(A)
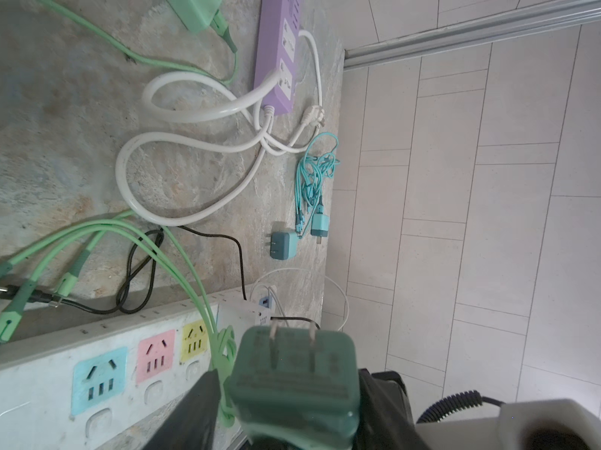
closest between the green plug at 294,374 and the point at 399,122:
the green plug at 294,374
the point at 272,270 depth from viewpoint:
42 cm
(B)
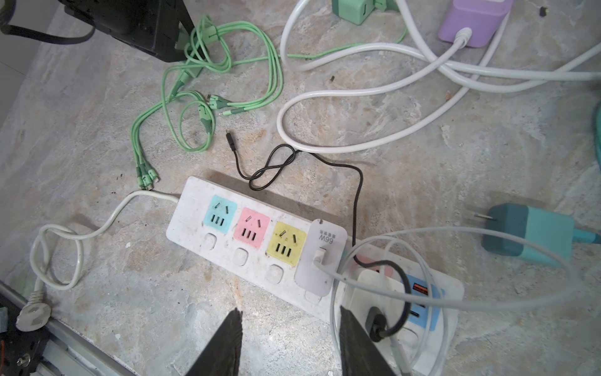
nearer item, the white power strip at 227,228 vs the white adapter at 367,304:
the white adapter
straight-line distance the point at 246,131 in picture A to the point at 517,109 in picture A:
58 cm
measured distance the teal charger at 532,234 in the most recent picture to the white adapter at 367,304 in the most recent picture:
16 cm
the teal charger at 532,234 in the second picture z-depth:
17 cm
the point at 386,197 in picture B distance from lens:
23 cm
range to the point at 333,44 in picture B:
28 cm
